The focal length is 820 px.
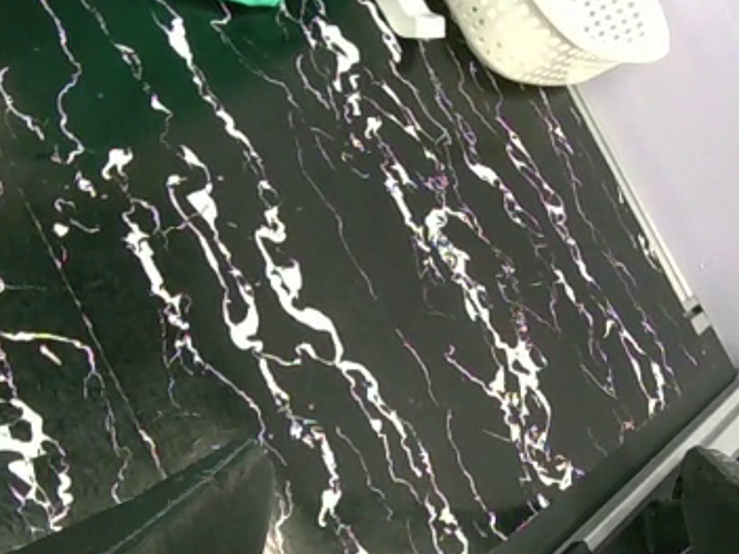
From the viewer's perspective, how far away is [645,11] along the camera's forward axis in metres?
0.77

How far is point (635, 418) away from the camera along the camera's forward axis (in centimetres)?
62.1

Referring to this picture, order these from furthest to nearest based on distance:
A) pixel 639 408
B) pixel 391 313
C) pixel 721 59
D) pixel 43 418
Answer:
pixel 721 59 → pixel 639 408 → pixel 391 313 → pixel 43 418

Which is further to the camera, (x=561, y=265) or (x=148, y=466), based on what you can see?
(x=561, y=265)

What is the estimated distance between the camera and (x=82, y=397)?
38.8 centimetres

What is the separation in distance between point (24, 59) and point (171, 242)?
0.373 feet

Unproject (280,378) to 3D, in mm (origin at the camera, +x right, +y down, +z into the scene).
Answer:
(-47, 56, 452)

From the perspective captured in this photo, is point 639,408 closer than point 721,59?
Yes

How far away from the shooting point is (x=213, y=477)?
123 mm

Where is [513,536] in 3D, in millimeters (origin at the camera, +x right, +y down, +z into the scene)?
(90, 164, 499)

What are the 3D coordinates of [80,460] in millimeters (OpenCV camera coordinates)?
(-126, 82, 375)

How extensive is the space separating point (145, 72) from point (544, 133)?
13.88 inches

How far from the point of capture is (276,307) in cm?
47.1

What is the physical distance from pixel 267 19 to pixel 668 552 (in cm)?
45.0

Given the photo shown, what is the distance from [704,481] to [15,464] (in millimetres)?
313

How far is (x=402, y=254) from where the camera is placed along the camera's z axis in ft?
1.79

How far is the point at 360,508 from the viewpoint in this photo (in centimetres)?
44.4

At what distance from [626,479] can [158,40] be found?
430mm

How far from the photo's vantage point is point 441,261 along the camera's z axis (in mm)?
566

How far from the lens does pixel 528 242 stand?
63.2 centimetres

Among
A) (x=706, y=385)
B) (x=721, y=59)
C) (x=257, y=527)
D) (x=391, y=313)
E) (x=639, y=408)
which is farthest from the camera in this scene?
(x=721, y=59)

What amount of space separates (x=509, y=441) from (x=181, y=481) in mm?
431
